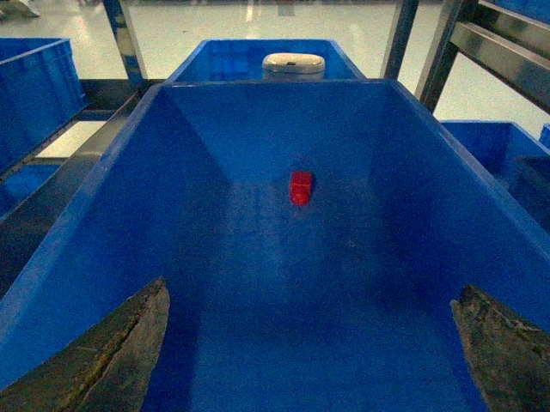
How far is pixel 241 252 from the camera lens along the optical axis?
0.469 m

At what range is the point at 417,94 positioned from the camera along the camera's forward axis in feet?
3.011

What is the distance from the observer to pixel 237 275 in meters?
0.438

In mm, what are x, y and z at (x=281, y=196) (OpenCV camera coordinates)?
(2, -28, 564)

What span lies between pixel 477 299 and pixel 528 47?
742mm

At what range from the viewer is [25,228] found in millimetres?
483

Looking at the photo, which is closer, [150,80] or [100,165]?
[100,165]

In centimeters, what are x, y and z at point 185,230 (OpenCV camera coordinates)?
(-13.9, 2.4, 50.2)

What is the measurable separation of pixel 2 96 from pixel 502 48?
939mm

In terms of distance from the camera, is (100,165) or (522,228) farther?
(100,165)

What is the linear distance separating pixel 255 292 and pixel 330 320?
0.314ft

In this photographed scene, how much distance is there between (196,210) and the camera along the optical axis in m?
0.536

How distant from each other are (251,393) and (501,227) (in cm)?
26.5

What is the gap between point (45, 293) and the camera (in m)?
0.213

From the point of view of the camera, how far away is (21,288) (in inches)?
8.10

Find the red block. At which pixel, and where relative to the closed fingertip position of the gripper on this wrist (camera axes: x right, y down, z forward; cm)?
(300, 186), offset (2.3, -6.6, 43.8)

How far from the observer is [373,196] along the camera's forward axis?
567 millimetres
